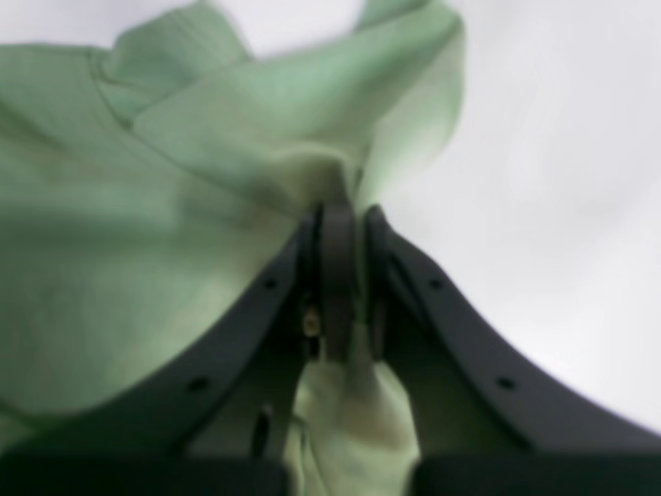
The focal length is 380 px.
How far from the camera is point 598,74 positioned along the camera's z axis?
152mm

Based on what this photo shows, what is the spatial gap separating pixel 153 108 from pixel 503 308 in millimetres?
167

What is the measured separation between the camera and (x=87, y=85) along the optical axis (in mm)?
138

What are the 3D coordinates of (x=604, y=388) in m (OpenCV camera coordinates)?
(0.134, 0.069, 0.175)

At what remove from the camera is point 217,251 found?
14.2 cm

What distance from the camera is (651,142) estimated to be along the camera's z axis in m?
0.16

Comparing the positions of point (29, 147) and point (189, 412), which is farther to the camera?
point (29, 147)

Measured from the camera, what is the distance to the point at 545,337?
0.18m

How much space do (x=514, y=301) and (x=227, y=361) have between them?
0.15 meters

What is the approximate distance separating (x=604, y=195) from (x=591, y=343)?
2.79 inches

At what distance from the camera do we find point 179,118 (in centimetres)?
13.6

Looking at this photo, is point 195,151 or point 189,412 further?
point 195,151

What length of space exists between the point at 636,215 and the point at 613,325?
2.09 inches

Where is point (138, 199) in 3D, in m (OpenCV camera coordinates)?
(-0.068, -0.017, 0.139)

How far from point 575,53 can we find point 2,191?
0.23 meters

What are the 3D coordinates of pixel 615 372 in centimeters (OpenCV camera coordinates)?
(14.0, 6.1, 17.4)

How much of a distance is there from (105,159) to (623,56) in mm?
209

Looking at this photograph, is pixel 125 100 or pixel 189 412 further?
pixel 125 100

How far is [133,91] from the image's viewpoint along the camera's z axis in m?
0.14

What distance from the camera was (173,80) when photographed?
13.8cm

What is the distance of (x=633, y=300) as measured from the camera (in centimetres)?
17.0
